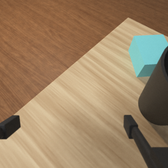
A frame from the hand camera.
### For the surface at (78, 50) and the block at pixel (146, 53), whose distance to the camera is larger?
the surface at (78, 50)

### How far does the camera sit from the surface at (14, 25), in millimetres?
1592 millimetres

### ok so the surface at (166, 28) and the surface at (30, 131), which one is further away from the camera in this shot
the surface at (166, 28)

### Report the depth difference of the surface at (124, 58) with respect to the surface at (43, 113). Report lengths in millimetres.
44 millimetres

### What's the depth to the surface at (21, 31), in millimetres?
1529 millimetres

